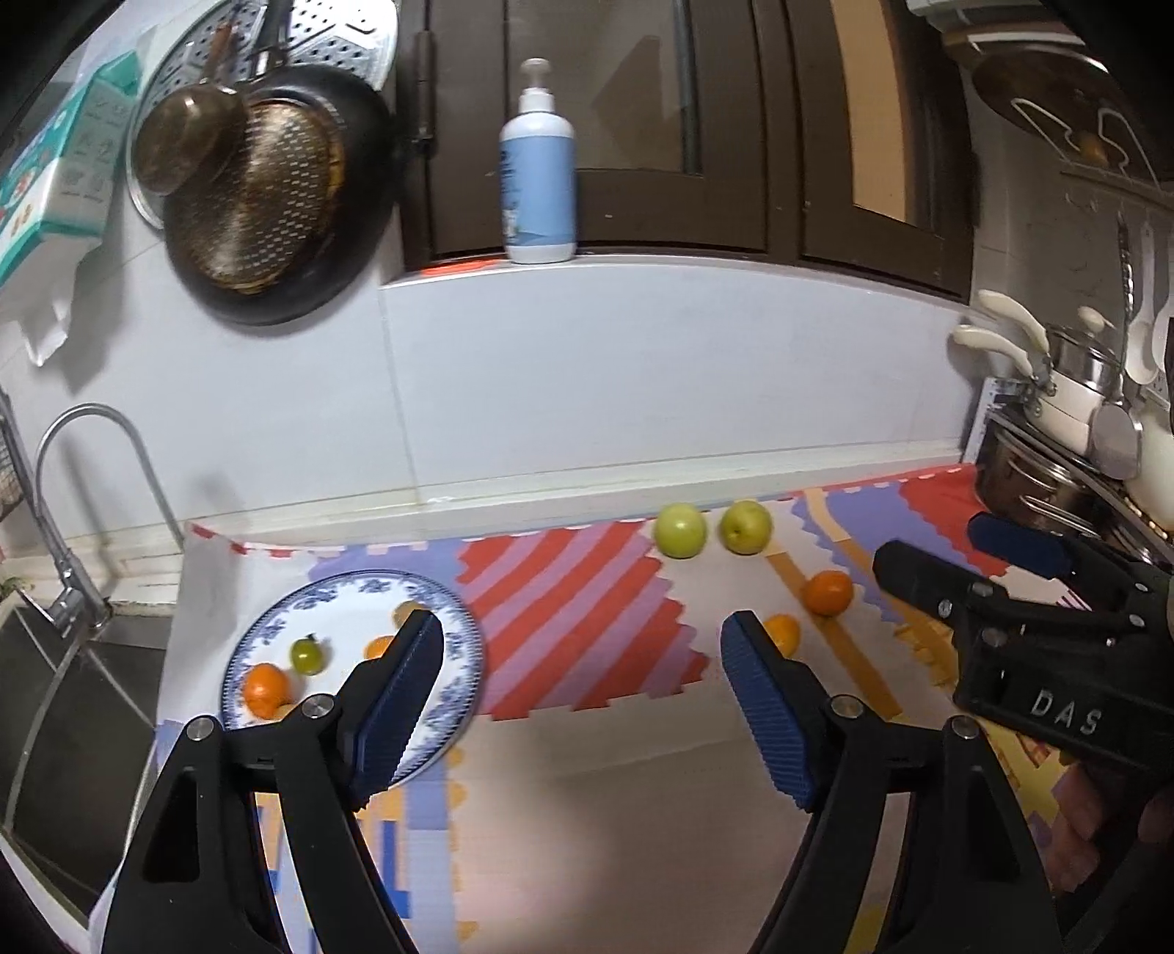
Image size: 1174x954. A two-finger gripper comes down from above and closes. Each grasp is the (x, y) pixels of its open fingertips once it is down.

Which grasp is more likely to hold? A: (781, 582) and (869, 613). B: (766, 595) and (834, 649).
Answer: A

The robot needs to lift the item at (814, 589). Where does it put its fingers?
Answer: [[798, 575], [849, 637]]

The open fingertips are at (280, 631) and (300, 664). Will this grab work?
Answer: No

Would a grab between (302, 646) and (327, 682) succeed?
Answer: Yes

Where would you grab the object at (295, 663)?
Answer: [[285, 667], [335, 647]]

